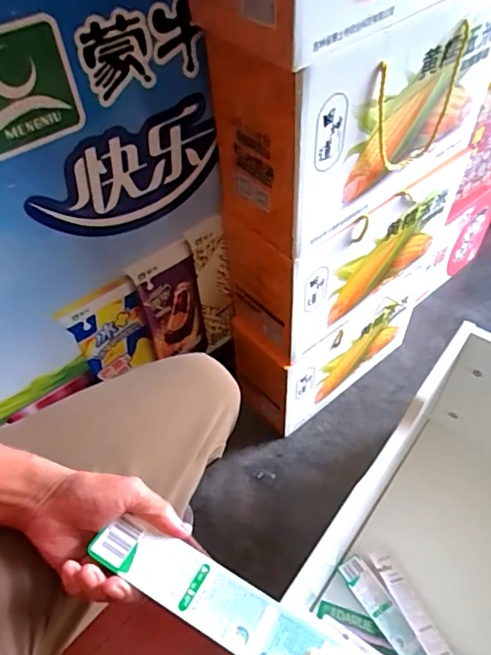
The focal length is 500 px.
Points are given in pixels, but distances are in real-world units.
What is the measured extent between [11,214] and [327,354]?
504 mm

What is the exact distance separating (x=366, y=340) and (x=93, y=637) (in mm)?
630

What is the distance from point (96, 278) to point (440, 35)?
1.469 feet

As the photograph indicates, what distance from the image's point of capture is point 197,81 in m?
0.539

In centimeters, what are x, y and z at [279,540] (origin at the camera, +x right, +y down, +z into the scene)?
(5.5, 34.3, 79.0)

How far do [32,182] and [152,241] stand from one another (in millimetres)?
166

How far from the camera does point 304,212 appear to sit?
55.3 centimetres

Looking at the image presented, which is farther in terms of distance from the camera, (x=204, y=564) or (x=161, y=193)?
(x=161, y=193)

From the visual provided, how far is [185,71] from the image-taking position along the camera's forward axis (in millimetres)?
527

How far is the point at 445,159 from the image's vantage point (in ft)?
2.221

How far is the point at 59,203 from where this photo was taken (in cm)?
51.7

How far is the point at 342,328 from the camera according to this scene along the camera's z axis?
0.786m

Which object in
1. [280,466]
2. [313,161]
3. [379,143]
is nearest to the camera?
[313,161]

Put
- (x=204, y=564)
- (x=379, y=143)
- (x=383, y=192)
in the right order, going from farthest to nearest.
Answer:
(x=383, y=192)
(x=379, y=143)
(x=204, y=564)

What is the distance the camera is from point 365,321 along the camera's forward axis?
83.6 centimetres

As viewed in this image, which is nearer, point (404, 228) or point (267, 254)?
point (267, 254)

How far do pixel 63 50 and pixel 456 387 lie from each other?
2.252 ft

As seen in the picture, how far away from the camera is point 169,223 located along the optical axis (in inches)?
24.51

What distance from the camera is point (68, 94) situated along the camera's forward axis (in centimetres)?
46.3

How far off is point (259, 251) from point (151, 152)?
0.584 ft

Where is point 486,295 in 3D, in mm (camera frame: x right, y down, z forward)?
(537, -70, 1101)

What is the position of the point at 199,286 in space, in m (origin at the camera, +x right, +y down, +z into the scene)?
(-0.067, -0.059, 0.733)
